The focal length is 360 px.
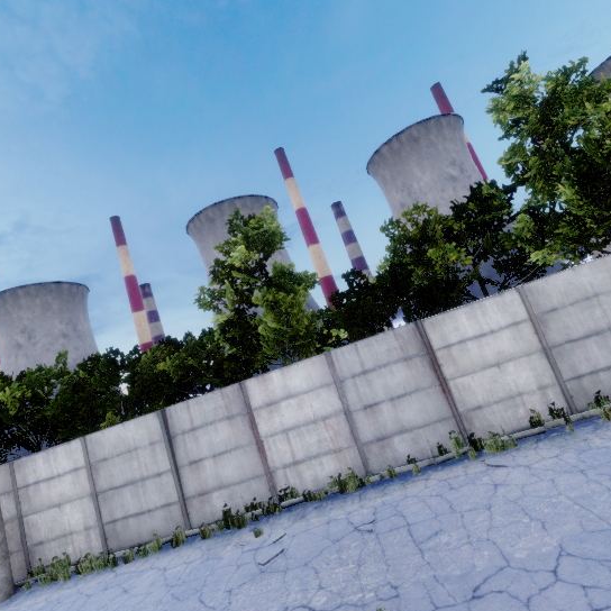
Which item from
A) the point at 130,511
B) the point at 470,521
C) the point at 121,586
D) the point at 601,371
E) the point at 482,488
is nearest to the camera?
the point at 470,521

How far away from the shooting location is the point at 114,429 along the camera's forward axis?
1197 centimetres

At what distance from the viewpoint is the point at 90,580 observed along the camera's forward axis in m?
10.3

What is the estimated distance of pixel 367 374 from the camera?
1098cm

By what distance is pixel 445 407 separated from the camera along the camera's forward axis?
1059 centimetres

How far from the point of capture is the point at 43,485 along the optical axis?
39.9 feet

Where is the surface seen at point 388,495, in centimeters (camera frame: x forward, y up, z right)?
(918, -467, 201)

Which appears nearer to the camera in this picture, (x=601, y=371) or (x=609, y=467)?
(x=609, y=467)

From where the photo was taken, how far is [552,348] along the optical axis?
404 inches

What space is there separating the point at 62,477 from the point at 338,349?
1017cm

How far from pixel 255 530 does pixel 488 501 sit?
19.1 feet

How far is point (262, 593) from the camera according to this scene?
699 cm

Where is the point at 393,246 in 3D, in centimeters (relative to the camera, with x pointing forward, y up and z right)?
(1700, 281, 414)

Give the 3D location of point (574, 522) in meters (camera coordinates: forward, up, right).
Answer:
(6.06, -3.45, 4.27)

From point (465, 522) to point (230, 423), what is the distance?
23.1ft

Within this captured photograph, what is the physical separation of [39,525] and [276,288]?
36.8ft

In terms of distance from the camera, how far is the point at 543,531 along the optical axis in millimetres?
6095

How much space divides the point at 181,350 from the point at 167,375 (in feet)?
3.88

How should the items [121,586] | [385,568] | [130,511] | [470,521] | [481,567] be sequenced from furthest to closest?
[130,511], [121,586], [470,521], [385,568], [481,567]

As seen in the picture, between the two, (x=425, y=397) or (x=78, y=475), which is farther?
(x=78, y=475)

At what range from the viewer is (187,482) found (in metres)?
11.5

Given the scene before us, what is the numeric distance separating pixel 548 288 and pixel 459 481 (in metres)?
5.85
